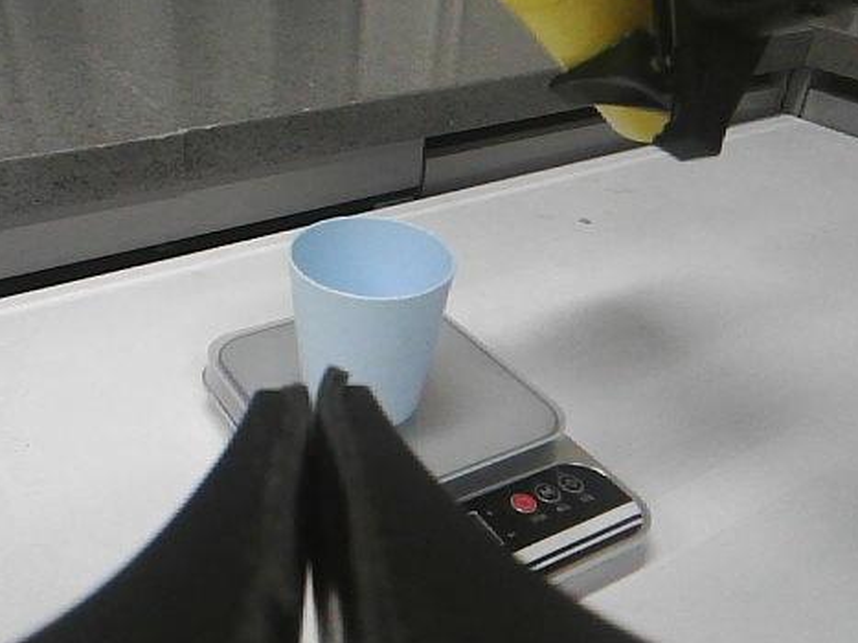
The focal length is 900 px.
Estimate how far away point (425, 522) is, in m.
0.083
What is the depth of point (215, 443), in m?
0.471
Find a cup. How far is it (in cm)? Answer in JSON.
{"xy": [372, 278], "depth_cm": 44.9}
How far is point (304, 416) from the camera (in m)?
0.114
